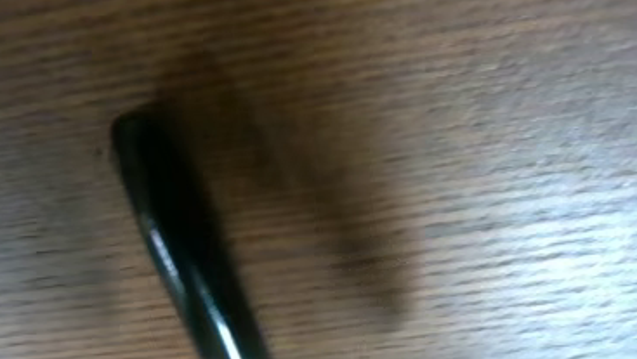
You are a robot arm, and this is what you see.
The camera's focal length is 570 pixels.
The camera is separated from the surface at (240, 269) by 106mm.
From where the picture was taken, the surface at (292, 214) is about 101mm away.
From the viewpoint of this photo, the surface at (523, 51) is 91mm away.
In this image, the depth of the surface at (33, 274) is roughly 106mm.
From the look of it, the surface at (358, 26) is 89mm from the camera.
Seen from the camera, the surface at (424, 231) lies at a depth of 103mm.
